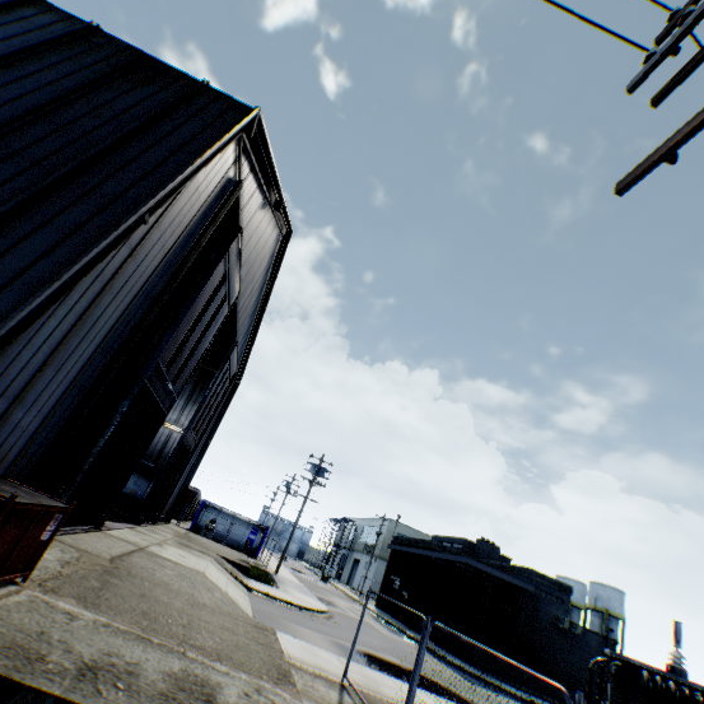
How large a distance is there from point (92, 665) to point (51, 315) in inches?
203

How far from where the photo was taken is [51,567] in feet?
24.1

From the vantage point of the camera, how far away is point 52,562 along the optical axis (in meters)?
7.69

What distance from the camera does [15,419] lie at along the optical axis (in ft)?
22.9

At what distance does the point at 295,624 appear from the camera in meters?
15.9

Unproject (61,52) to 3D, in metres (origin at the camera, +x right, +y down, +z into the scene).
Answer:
(-6.51, -6.70, 9.08)

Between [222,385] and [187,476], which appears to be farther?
[187,476]

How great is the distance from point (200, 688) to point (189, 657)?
989 mm

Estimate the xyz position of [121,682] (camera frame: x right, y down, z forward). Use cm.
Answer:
(-254, 364, 435)

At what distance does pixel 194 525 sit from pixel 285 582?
14.1 metres

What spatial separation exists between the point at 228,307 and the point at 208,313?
8.46 ft

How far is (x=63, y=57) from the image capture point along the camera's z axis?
9001mm

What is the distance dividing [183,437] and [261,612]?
9.30m

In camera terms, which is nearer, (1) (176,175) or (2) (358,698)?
(1) (176,175)

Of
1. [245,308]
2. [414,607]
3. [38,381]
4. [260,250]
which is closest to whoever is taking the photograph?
[38,381]

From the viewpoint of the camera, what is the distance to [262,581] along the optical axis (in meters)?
23.7

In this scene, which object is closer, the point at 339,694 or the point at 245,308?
the point at 339,694

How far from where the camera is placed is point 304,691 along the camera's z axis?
26.8 feet

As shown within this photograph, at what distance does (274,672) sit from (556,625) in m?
30.8

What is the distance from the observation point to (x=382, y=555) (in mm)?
53353

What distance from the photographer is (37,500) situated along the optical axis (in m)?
5.69

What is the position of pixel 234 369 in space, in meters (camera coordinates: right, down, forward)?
(-7.85, 1.16, 26.93)

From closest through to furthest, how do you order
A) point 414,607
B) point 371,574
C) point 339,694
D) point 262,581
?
1. point 339,694
2. point 262,581
3. point 414,607
4. point 371,574
